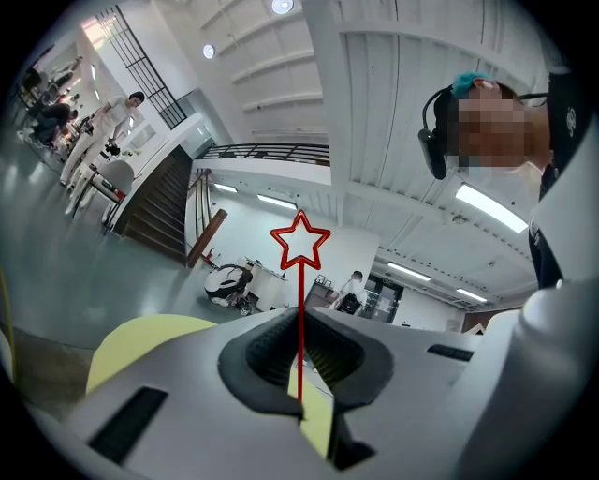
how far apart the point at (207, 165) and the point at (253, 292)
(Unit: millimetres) 3998
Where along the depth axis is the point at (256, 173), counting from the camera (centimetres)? 277.8
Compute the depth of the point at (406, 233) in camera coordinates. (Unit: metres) 2.396
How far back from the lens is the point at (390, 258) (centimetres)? 331.8
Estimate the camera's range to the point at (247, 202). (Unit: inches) 165.7
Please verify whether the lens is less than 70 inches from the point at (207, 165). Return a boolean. false
